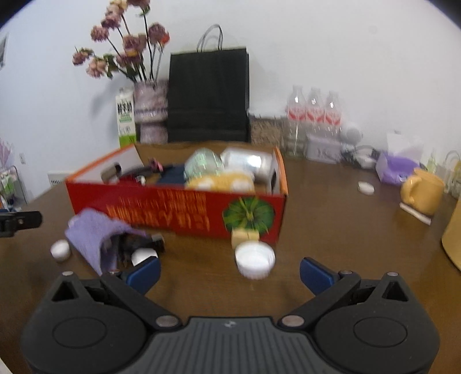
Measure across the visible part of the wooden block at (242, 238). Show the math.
Actual size ≈ 3.2 cm
Edge pixels: (231, 238), (259, 238)
Apparent size = 259 - 231 = 28 px
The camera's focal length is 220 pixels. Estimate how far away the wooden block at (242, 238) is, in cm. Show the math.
Depth = focal length × actual size / apparent size = 220 × 3.2 / 28 = 25.1 cm
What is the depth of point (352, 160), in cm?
59.8
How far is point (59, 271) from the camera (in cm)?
19.8
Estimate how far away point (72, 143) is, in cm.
86.8
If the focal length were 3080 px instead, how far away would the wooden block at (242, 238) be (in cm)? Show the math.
Depth = focal length × actual size / apparent size = 3080 × 3.2 / 28 = 352.0 cm
